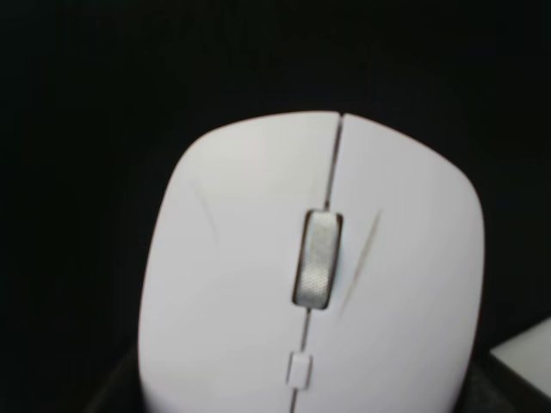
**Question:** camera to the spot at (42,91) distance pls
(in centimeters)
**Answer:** 18.5 centimeters from the camera.

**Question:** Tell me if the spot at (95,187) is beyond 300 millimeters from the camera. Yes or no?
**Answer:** No.

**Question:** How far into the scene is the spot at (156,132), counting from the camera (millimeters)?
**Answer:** Roughly 186 millimeters from the viewpoint.

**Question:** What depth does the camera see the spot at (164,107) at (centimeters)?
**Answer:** 18.3 centimeters.

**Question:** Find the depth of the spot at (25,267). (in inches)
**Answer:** It's about 8.1 inches away.

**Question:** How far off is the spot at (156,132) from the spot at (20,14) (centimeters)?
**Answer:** I'd say 6.0 centimeters.

